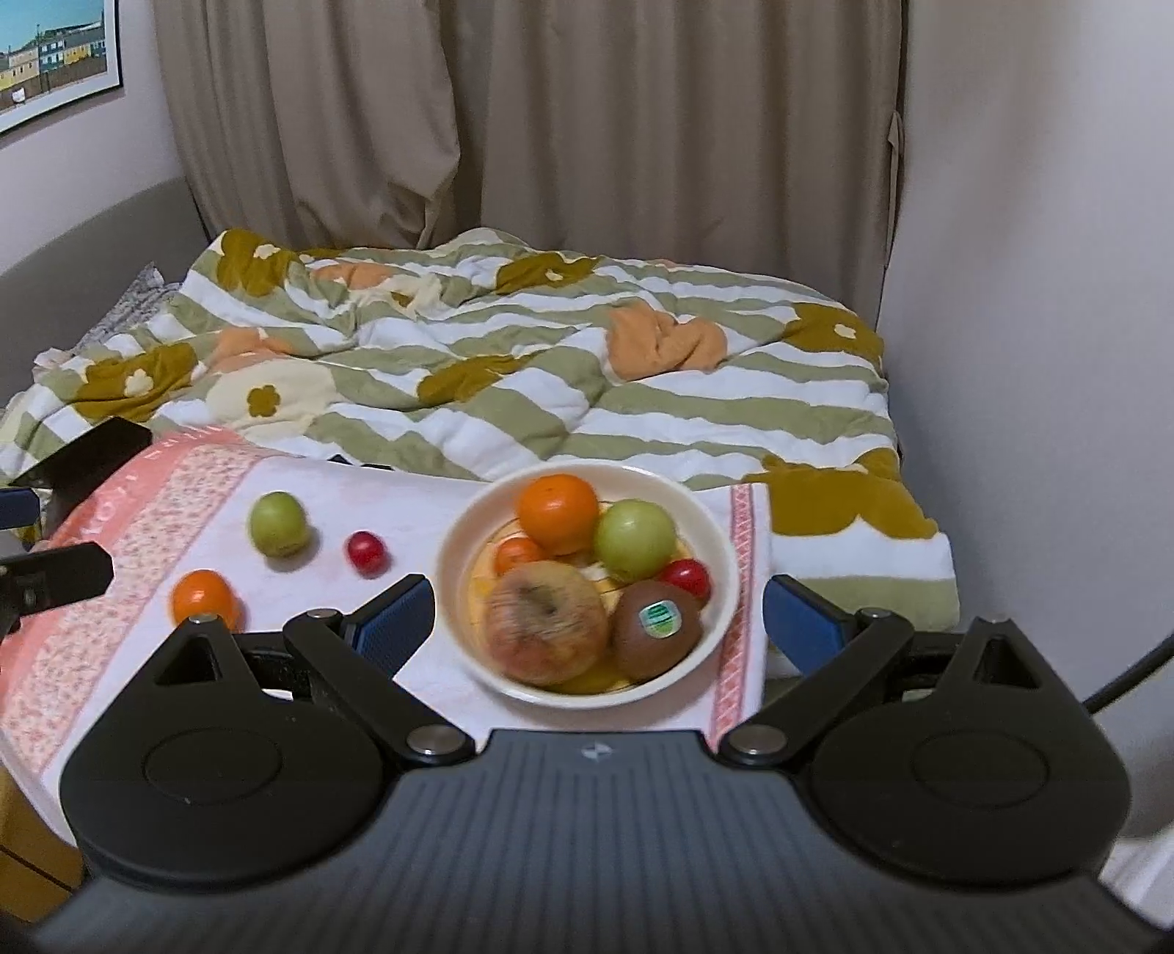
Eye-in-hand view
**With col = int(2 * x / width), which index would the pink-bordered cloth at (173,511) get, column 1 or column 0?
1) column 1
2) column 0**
2

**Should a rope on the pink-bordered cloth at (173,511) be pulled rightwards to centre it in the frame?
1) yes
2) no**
1

